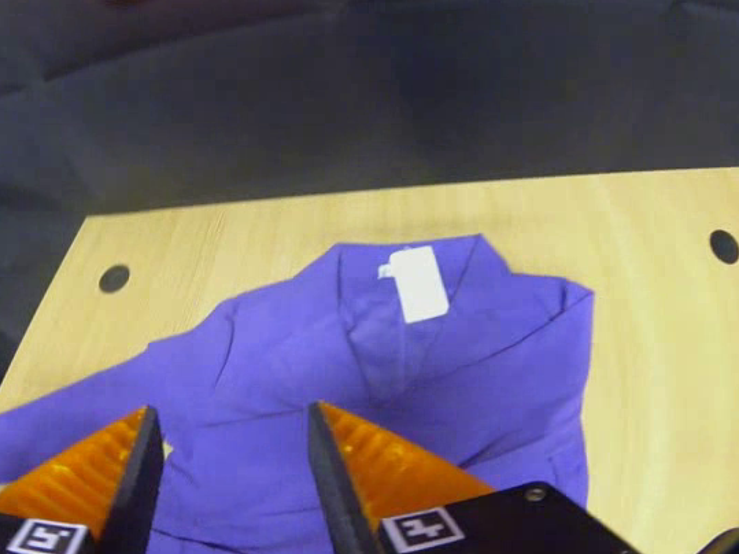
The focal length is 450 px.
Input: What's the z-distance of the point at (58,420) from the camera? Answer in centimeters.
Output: 41 cm
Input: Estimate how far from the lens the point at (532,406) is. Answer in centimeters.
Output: 38 cm
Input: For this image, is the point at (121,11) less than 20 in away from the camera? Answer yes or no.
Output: yes
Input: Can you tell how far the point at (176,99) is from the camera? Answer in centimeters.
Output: 38 cm
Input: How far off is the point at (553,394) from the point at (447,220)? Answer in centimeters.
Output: 27 cm
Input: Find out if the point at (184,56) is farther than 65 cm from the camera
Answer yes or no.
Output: no
